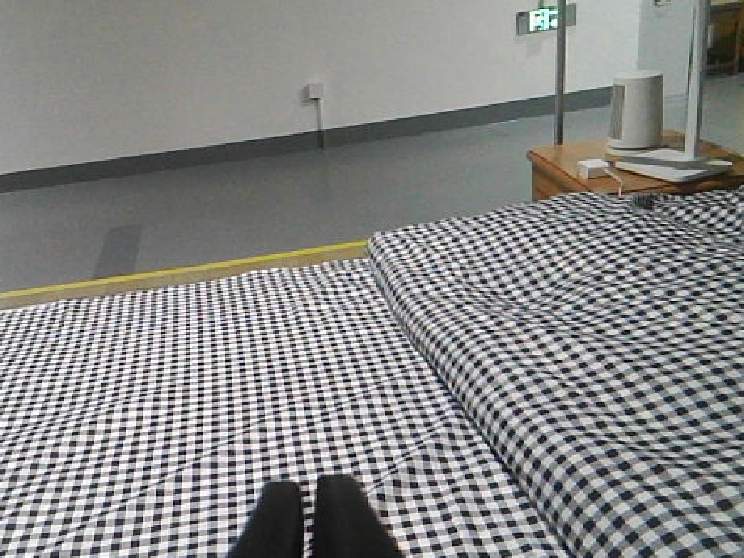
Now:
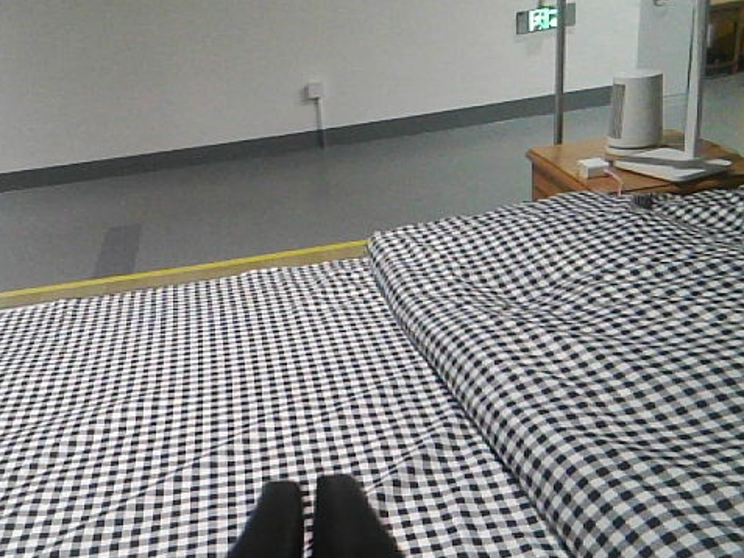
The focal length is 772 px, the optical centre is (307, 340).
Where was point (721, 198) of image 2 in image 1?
[721, 199]
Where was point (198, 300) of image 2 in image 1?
[199, 300]
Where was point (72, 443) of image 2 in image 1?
[73, 443]
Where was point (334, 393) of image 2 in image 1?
[334, 393]
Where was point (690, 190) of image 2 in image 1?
[690, 191]
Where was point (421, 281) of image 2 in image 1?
[422, 281]
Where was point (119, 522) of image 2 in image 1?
[119, 523]
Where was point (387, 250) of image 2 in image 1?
[388, 250]
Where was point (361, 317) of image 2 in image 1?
[361, 317]
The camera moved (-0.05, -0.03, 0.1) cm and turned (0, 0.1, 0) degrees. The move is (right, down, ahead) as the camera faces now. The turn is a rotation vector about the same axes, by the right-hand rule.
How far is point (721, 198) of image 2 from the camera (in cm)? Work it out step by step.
In image 1: (721, 199)
Lens distortion: small
Corrected for the turn = (721, 199) rotated by (0, -0.1, 0) degrees = (719, 199)
Shift in x = 719 - 721 = -2 px, too small to triangulate
Depth by eye ~ 144.3 cm
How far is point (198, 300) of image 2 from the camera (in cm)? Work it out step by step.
In image 1: (199, 300)
Lens distortion: small
Corrected for the turn = (199, 300) rotated by (0, -0.1, 0) degrees = (198, 300)
Shift in x = 198 - 198 = 0 px, too small to triangulate
Depth by eye ~ 142.5 cm
